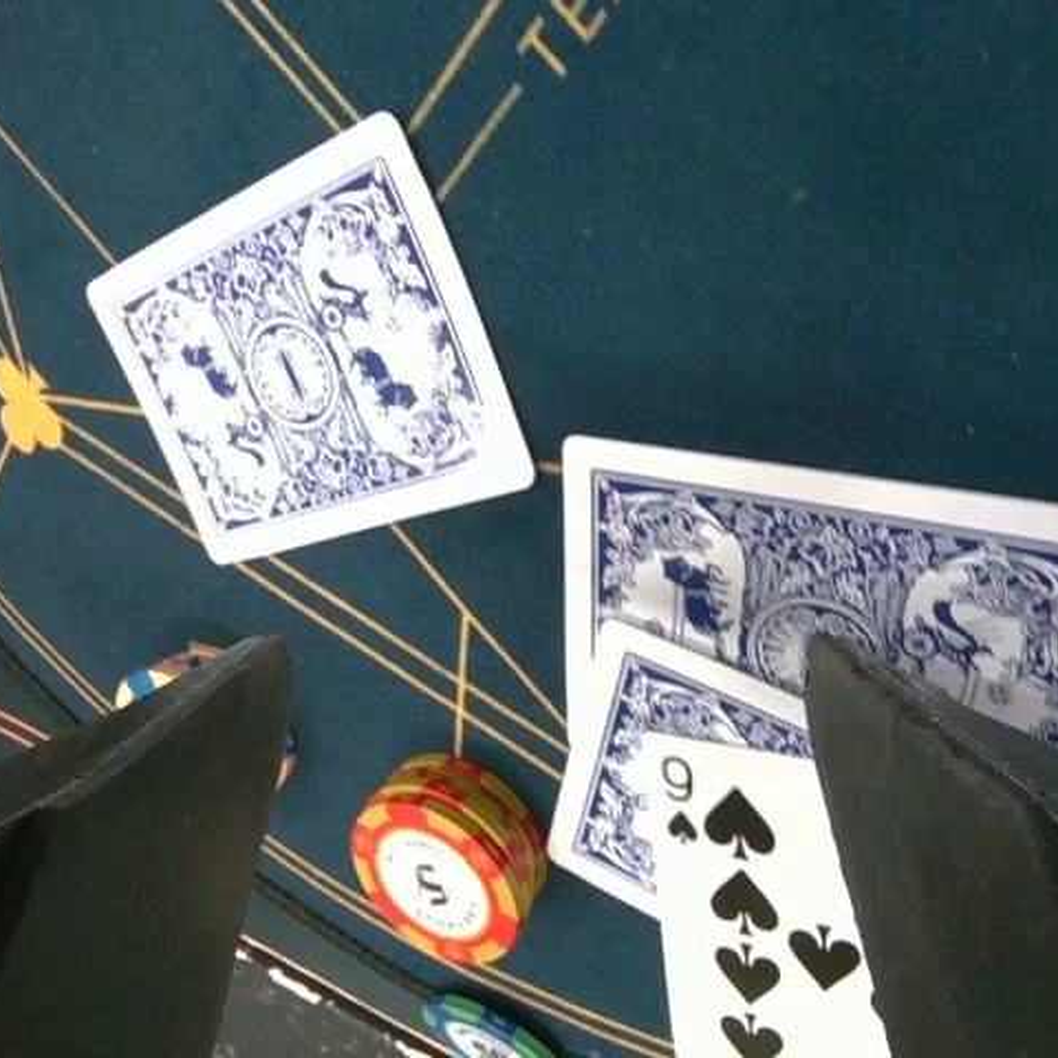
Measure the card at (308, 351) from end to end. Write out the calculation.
Real span: about 6.4 cm
Opposite edges: (236, 197), (389, 522)
Span in the image = sqrt((389 - 236)^2 + (522 - 197)^2) = 359 px
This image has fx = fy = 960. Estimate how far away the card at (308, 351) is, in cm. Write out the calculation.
Distance from the camera = focal length * real span / span in the image = 960 * 6.4 / 359 = 17.1 cm
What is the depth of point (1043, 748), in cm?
9.7
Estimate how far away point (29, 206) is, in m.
0.196
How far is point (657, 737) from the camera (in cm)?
17.1
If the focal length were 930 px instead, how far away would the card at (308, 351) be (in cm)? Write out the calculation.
Distance from the camera = focal length * real span / span in the image = 930 * 6.4 / 359 = 16.6 cm
